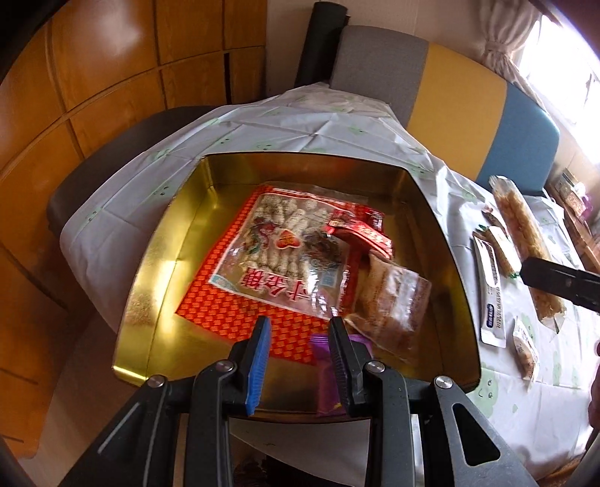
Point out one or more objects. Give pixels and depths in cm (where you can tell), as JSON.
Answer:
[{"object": "white sachet", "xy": [489, 292], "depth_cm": 20.8}, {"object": "small snack packet", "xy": [525, 348]}, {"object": "gold tin", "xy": [158, 277], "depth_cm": 18.8}, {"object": "purple packet", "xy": [326, 378], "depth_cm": 13.6}]

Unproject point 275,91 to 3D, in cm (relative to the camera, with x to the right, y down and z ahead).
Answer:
(-13.8, -105.3, 113.7)

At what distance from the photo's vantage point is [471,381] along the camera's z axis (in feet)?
0.40

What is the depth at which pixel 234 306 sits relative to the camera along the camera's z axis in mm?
191

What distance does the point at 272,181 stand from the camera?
295mm

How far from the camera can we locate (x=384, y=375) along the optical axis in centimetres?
7.1

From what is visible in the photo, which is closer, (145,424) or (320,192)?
(145,424)

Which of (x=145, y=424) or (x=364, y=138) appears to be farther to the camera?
(x=364, y=138)

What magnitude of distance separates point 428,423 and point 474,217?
0.38 metres

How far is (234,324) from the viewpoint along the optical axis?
7.15 inches

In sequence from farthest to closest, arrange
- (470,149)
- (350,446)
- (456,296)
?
1. (470,149)
2. (456,296)
3. (350,446)

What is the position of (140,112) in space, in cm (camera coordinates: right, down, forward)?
(-55.3, -52.4, 53.7)

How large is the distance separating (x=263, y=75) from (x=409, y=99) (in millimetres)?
884

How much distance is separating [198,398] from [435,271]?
23.0cm

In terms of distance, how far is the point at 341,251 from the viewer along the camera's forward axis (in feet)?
0.75

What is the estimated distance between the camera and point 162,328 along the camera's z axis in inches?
7.13

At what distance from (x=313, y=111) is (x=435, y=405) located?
23.73 inches

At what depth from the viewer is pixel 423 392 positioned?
6.4 centimetres
